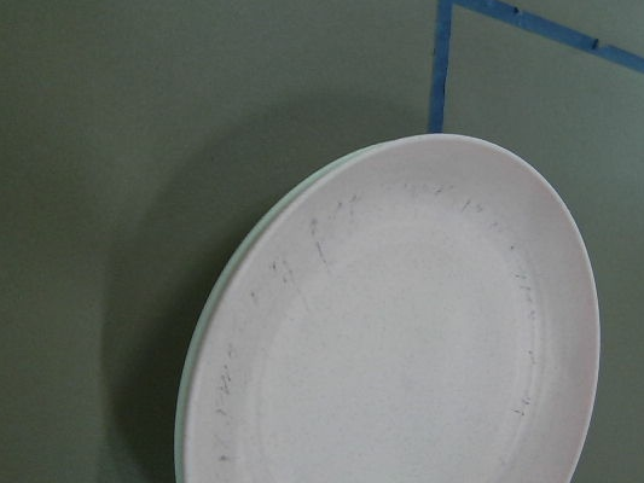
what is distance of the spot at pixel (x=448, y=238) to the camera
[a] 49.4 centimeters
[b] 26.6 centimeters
[b]

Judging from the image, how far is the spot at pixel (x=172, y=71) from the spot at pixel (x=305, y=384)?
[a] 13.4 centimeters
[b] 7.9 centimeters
[a]

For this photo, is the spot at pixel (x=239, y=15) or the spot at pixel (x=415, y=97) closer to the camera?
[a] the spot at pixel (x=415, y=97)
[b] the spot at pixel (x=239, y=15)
[b]

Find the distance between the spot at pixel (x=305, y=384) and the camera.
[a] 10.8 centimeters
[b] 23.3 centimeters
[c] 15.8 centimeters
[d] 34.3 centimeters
[b]

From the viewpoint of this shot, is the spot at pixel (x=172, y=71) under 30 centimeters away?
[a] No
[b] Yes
[b]

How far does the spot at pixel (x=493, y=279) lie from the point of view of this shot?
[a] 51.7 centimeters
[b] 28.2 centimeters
[b]

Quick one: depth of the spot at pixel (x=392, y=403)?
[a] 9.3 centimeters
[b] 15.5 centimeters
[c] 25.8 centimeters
[c]

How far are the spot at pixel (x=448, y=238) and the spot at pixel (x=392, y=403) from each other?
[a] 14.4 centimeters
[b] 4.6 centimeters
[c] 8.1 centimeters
[c]

